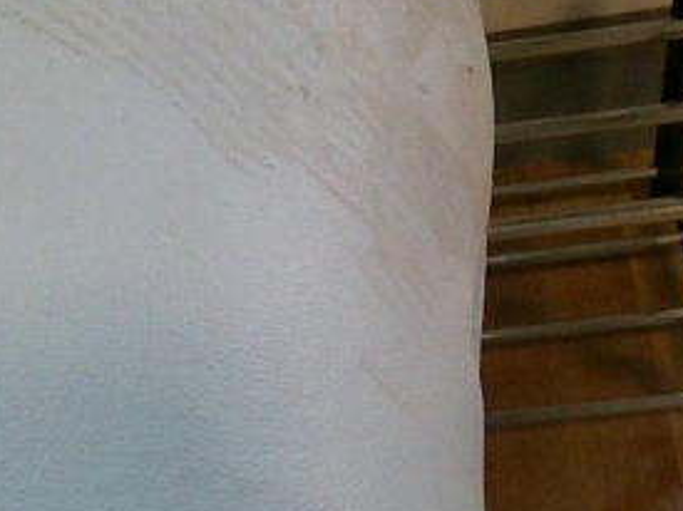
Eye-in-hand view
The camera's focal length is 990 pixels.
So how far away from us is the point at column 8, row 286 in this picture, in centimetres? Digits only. 8.2
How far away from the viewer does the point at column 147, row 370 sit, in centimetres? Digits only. 7.7
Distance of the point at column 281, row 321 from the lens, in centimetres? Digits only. 8.1
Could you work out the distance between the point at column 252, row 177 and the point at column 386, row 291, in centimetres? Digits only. 1.6
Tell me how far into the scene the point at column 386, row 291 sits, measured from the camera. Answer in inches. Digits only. 3.5
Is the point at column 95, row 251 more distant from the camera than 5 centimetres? Yes.
